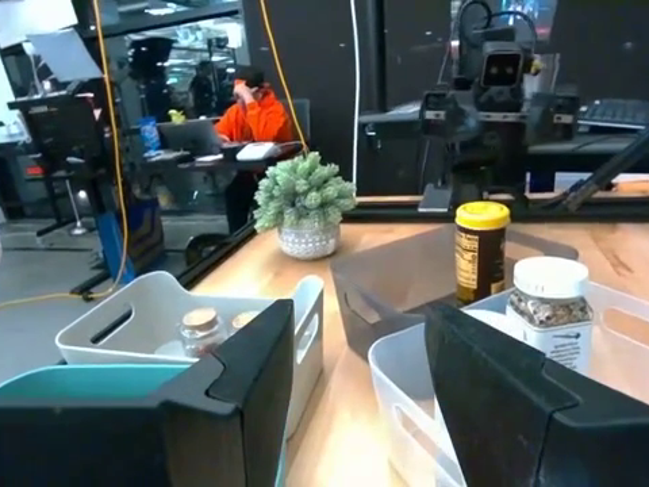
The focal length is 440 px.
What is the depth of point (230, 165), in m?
2.068
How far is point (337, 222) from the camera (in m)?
0.605
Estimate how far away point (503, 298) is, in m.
0.328
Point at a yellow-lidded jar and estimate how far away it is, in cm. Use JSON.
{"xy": [483, 218], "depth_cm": 39.1}
